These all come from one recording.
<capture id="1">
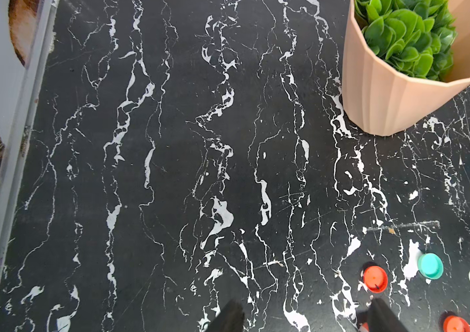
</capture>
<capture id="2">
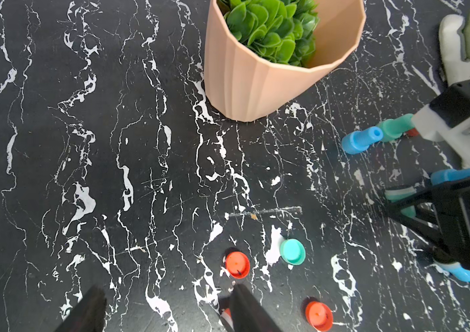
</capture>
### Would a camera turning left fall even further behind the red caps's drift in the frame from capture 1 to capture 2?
No

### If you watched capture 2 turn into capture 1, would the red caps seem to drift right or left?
Right

